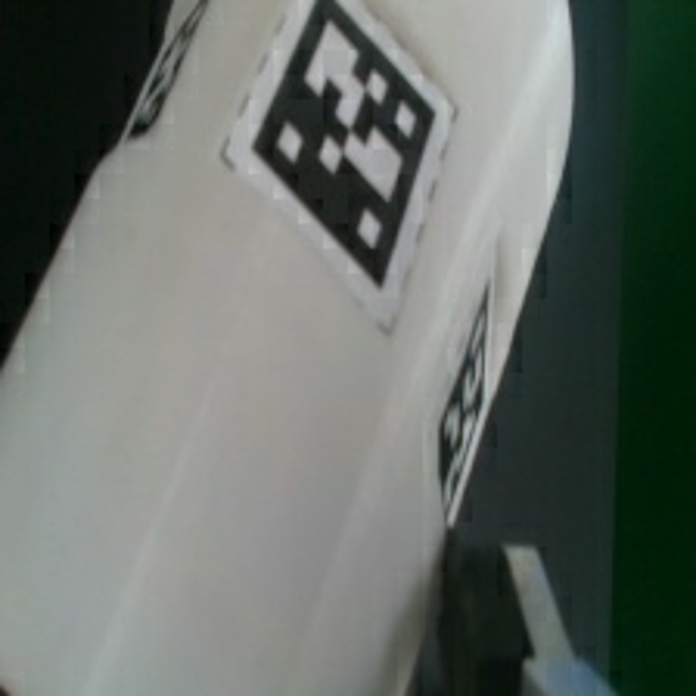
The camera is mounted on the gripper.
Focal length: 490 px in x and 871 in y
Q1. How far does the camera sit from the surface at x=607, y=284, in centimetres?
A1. Measured from the camera, the surface at x=607, y=284 is 41.1 cm away.

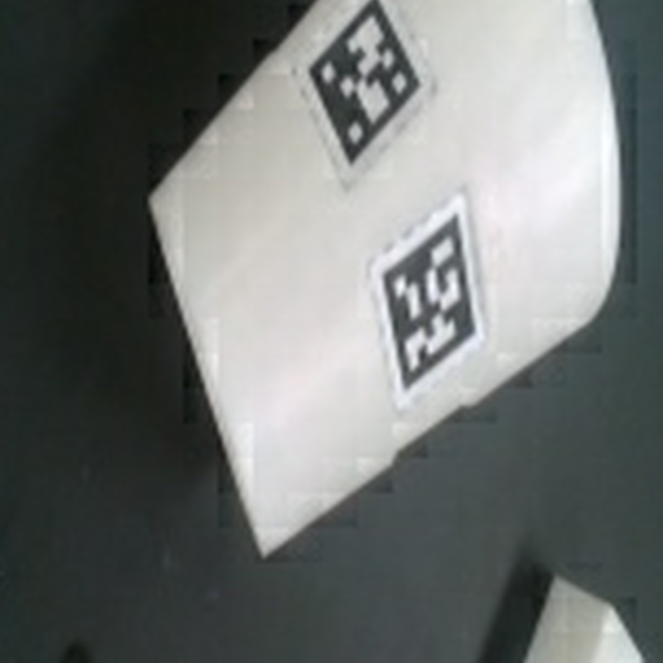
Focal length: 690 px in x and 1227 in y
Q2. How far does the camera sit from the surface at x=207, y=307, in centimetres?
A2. Measured from the camera, the surface at x=207, y=307 is 15.8 cm away.

